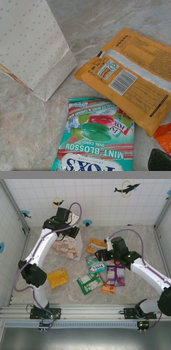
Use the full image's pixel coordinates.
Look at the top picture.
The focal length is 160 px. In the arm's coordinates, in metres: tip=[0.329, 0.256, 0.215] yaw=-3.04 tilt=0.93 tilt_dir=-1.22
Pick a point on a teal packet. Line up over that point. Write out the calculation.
Teal packet: at (96, 144)
Spot straight below the gripper: (105, 167)
Offset right in the image ≈ -0.012 m
Offset up in the image ≈ 0.034 m
Image right, in the arm's axes = (cos(yaw), sin(yaw)) = (cos(-3.04), sin(-3.04)) = (-0.995, -0.101)
Image up, in the arm's axes = (-sin(yaw), cos(yaw)) = (0.101, -0.995)
Move = offset right × image right + offset up × image up = -0.012 × (-0.995, -0.101) + 0.034 × (0.101, -0.995) = (0.015, -0.033) m
New position = tip + move = (0.329, 0.256) + (0.015, -0.033) = (0.344, 0.223) m
Distance to move = √(0.015² + (-0.033)²) = 0.036 m
Lined up already (within 0.02 m)? 0.036 ≥ 0.02, so no
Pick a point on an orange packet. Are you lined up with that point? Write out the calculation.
Orange packet: at (139, 74)
Spot straight below the gripper: (105, 167)
Offset right in the image ≈ 0.073 m
Offset up in the image ≈ 0.147 m
Image right, in the arm's axes = (cos(yaw), sin(yaw)) = (cos(-3.04), sin(-3.04)) = (-0.995, -0.101)
Image up, in the arm's axes = (-sin(yaw), cos(yaw)) = (0.101, -0.995)
Move = offset right × image right + offset up × image up = 0.073 × (-0.995, -0.101) + 0.147 × (0.101, -0.995) = (-0.058, -0.154) m
New position = tip + move = (0.329, 0.256) + (-0.058, -0.154) = (0.271, 0.102) m
Distance to move = √((-0.058)² + (-0.154)²) = 0.165 m
Lined up (within 0.02 m)? 0.165 ≥ 0.02, so no
